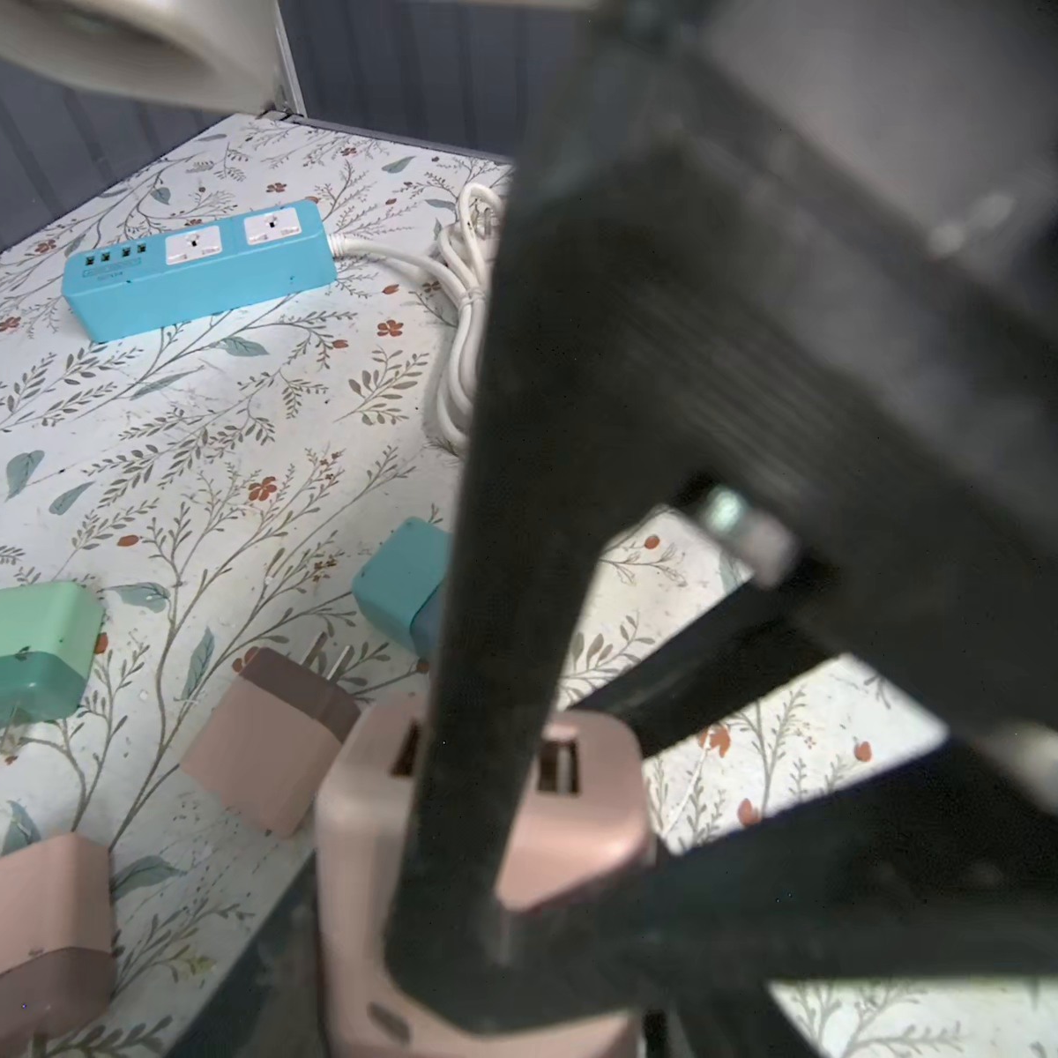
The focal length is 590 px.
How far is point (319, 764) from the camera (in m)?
0.197
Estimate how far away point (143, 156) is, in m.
0.561
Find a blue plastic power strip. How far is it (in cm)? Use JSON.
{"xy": [248, 258], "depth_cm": 37.0}
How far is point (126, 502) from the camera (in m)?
0.296
